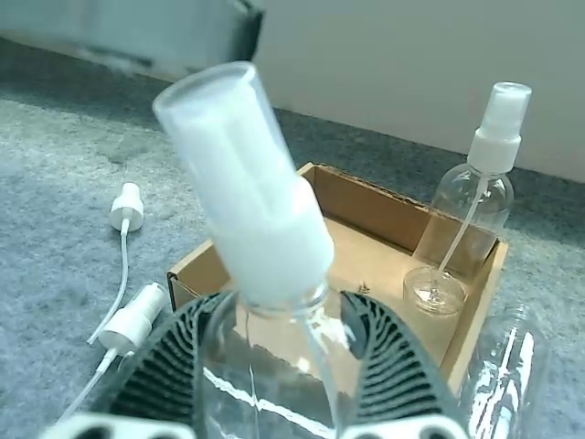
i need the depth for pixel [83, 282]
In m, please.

Roughly 0.266 m.

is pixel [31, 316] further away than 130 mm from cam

yes

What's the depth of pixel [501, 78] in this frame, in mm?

It's about 389 mm away.

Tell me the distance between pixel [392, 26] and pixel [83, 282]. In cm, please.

About 34.5 cm.

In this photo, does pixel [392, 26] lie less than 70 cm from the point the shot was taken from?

yes

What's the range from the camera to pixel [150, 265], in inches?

11.1 in, roughly.

